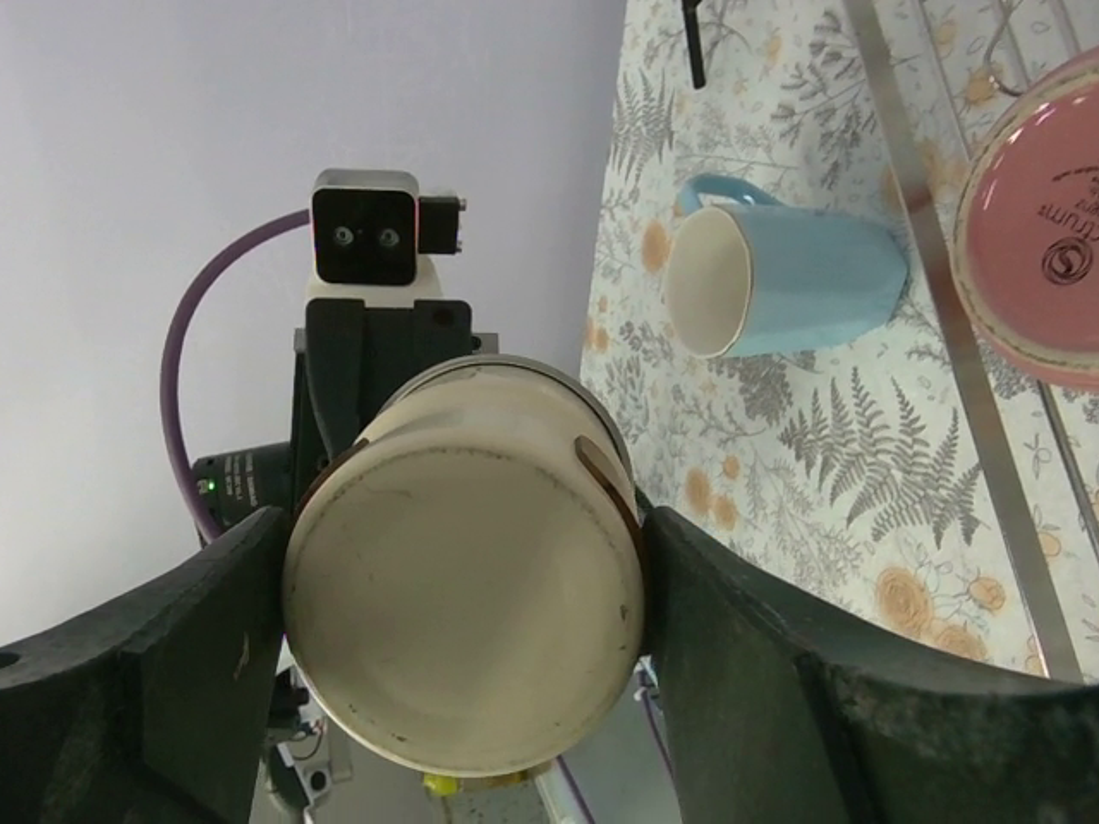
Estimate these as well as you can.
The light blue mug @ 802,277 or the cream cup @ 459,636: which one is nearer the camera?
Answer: The cream cup is in front.
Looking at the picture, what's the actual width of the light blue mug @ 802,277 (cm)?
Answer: Approximately 7.7cm.
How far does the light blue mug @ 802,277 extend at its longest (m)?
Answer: I make the light blue mug @ 802,277 about 0.126m.
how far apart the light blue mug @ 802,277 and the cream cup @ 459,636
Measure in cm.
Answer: 31.9cm or so.
